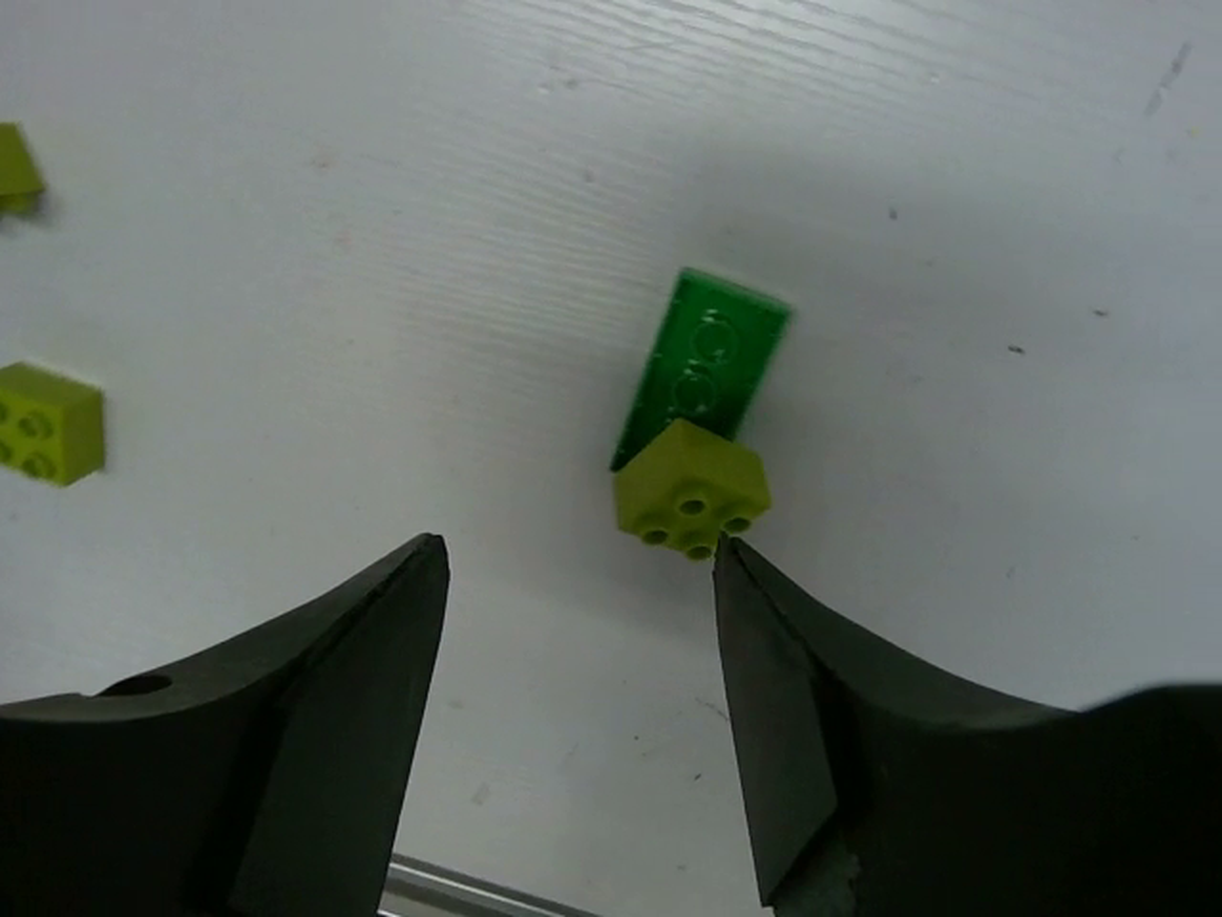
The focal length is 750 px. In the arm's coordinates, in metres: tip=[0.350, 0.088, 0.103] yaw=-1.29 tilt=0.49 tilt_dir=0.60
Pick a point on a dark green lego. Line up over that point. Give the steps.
Dark green lego: pixel (718, 335)
Spot straight below the gripper: (639, 408)
Error right in the picture ~ 0.023 m
Error up in the picture ~ 0.026 m
Picture right, in the arm's axes = (cos(yaw), sin(yaw)) = (cos(-1.29), sin(-1.29)) = (0.277, -0.961)
Picture up, in the arm's axes = (-sin(yaw), cos(yaw)) = (0.961, 0.277)
Move = error right * picture right + error up * picture up = 0.023 * (0.277, -0.961) + 0.026 * (0.961, 0.277) = (0.031, -0.015) m
Goal = tip + move = (0.350, 0.088) + (0.031, -0.015) = (0.381, 0.073) m
Distance to move = sqrt(0.031**2 + (-0.015)**2) = 0.034 m
Already lined up (within 0.02 m)? 0.034 >= 0.02, so no
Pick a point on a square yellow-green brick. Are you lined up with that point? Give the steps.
Square yellow-green brick: pixel (52, 444)
Spot straight below the gripper: (639, 408)
Error right in the picture ~ -0.197 m
Error up in the picture ~ -0.019 m
Picture right, in the arm's axes = (cos(yaw), sin(yaw)) = (cos(-1.29), sin(-1.29)) = (0.277, -0.961)
Picture up, in the arm's axes = (-sin(yaw), cos(yaw)) = (0.961, 0.277)
Move = error right * picture right + error up * picture up = -0.197 * (0.277, -0.961) + (-0.019) * (0.961, 0.277) = (-0.073, 0.184) m
Goal = tip + move = (0.350, 0.088) + (-0.073, 0.184) = (0.277, 0.272) m
Distance to move = sqrt((-0.073)**2 + 0.184**2) = 0.198 m
Lined up (within 0.02 m)? 0.198 >= 0.02, so no
